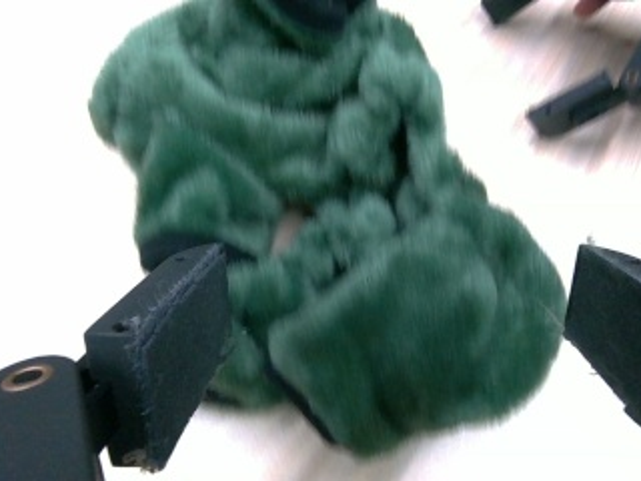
**Question:** Estimate the distance from the camera to pixel x=619, y=413. A rough figure will do.
**Answer:** I'd say 16 cm.

**Question:** Tell which is farther away: pixel x=383, y=173 or pixel x=7, y=249.
**Answer:** Probably pixel x=7, y=249.

**Question:** I want to know how far pixel x=7, y=249 is from pixel x=519, y=363. A rough figure will do.
**Answer:** Best guess: 21 cm.

**Question:** Pixel x=449, y=217: more than 20 cm from the lens or not?
**Answer:** No

**Question:** Estimate depth: pixel x=421, y=171. A rough figure will do.
**Answer:** It's about 15 cm away.

